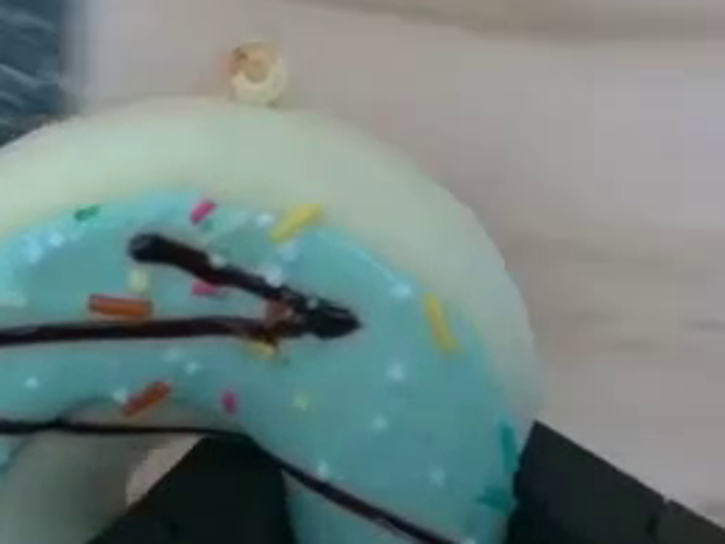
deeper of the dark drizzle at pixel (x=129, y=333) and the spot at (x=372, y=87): The spot at (x=372, y=87)
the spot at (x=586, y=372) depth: 147 millimetres
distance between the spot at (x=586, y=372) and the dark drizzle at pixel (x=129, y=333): 87 millimetres
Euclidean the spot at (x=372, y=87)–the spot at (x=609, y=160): 38 millimetres
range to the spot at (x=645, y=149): 142 millimetres
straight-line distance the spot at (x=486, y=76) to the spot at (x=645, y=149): 27 millimetres
